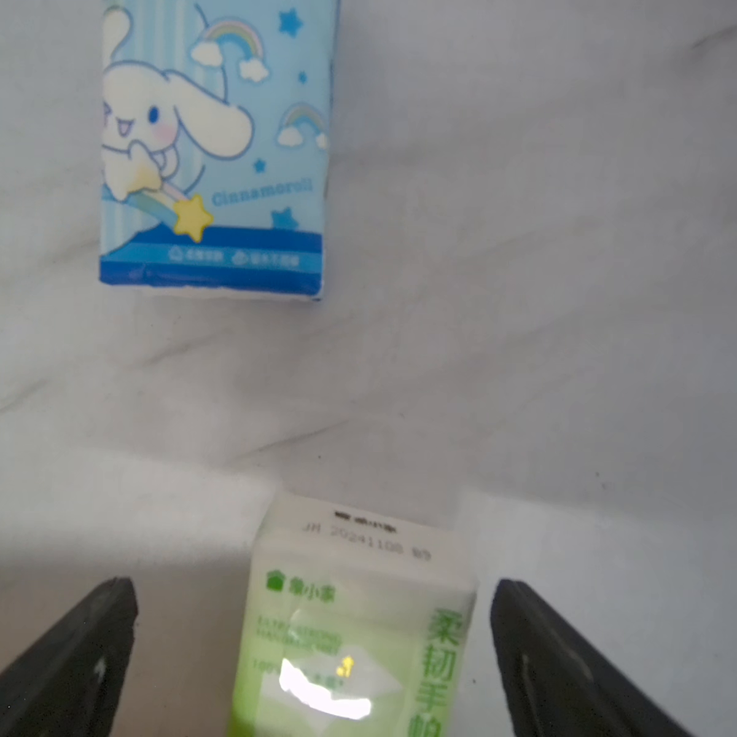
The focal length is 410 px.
the green packet @ (363, 584) in-plane fingertip correction: 0.4 in to the right and 0.1 in up
Aim at the light-blue packet @ (216, 70) image vertical direction: up
depth reading for the green packet @ (363, 584): 3.8 in
required lateral move for the light-blue packet @ (216, 70): left
